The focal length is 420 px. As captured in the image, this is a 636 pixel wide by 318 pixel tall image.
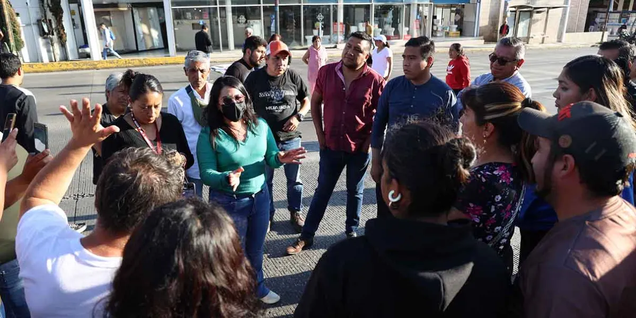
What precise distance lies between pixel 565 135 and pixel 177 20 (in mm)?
21161

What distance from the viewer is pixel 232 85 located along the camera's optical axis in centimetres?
305

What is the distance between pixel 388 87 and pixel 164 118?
1950mm

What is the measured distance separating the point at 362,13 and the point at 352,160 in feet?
68.3

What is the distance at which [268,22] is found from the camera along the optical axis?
2156 centimetres

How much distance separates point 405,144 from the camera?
4.84ft

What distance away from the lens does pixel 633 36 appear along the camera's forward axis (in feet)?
61.1

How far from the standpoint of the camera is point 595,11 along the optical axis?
37.0m

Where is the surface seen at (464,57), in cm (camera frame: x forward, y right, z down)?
(734, 258, -179)

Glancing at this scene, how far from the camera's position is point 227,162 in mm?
2969

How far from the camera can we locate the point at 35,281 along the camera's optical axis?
146cm

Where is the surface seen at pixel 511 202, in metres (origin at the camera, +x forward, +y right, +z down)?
(1.99, 0.93, 0.21)

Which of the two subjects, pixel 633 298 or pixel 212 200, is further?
pixel 212 200

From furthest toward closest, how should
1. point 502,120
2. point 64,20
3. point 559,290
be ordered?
1. point 64,20
2. point 502,120
3. point 559,290

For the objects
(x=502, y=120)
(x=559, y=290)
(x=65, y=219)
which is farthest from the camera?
(x=502, y=120)

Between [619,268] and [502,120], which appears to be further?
[502,120]

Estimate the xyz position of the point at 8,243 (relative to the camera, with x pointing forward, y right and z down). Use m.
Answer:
(2.30, -1.71, 0.47)

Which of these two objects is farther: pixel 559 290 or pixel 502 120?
pixel 502 120

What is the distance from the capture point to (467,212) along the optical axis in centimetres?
197

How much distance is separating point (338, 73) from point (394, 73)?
35.7ft

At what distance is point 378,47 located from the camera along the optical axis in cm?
857

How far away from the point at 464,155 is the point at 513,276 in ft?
8.05

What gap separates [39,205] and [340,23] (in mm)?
22447
